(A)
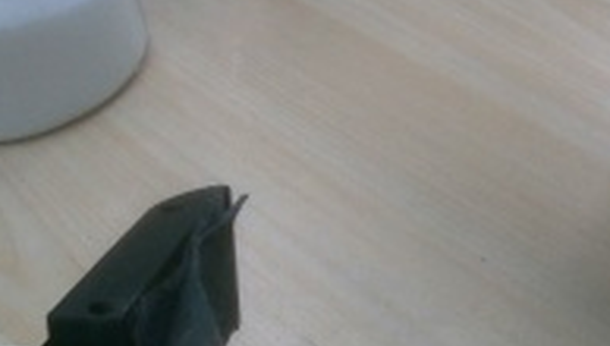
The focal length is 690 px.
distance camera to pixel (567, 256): 16.1 cm.
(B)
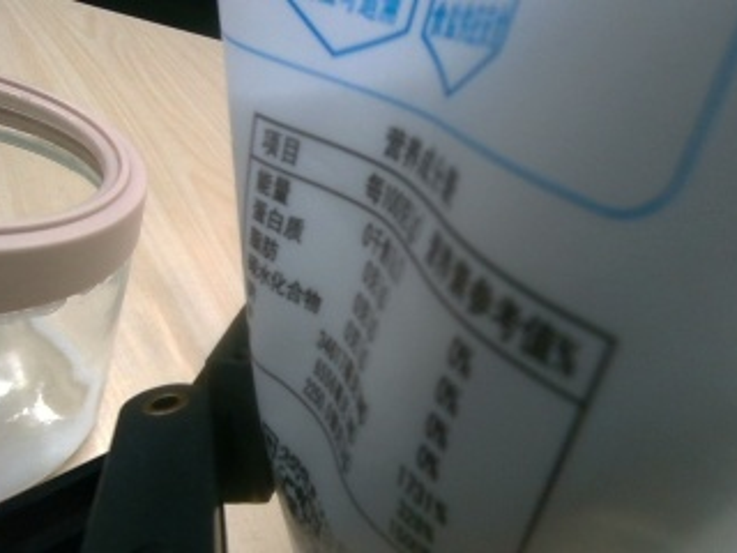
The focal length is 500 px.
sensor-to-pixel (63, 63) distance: 35.5 cm.
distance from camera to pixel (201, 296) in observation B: 23.5 cm.
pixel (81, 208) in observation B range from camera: 10.2 cm.
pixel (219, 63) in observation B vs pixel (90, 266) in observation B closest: Pixel (90, 266) in observation B.
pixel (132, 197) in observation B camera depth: 11.4 cm.
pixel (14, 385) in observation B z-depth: 12.0 cm.
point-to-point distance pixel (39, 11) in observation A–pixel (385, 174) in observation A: 9.8 cm.
